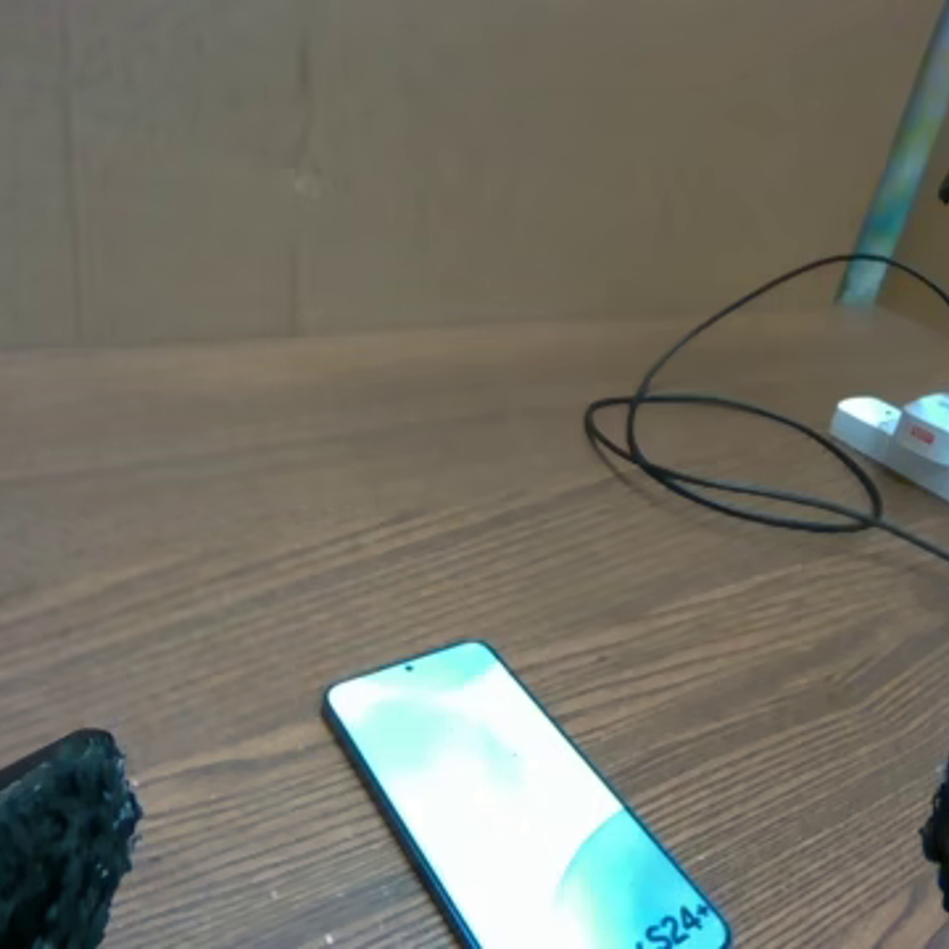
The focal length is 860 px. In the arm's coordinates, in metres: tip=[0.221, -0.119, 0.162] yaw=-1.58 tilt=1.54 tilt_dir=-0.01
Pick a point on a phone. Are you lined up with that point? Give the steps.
Phone: pixel (544, 865)
Where the gripper would land, going straight down: below the image
Gap right in the image ≈ 0.031 m
Gap up in the image ≈ 0.119 m
Image right, in the arm's axes = (cos(yaw), sin(yaw)) = (cos(-1.58), sin(-1.58)) = (-0.009, -1.000)
Image up, in the arm's axes = (-sin(yaw), cos(yaw)) = (1.000, -0.009)
Move = gap right * image right + gap up * image up = 0.031 * (-0.009, -1.000) + 0.119 * (1.000, -0.009) = (0.119, -0.032) m
Goal = tip + move = (0.221, -0.119) + (0.119, -0.032) = (0.340, -0.151) m
Length of the move = sqrt(0.119^2 + (-0.032)^2) = 0.123 m
Lined up (within 0.02 m)? 0.123 >= 0.02, so no
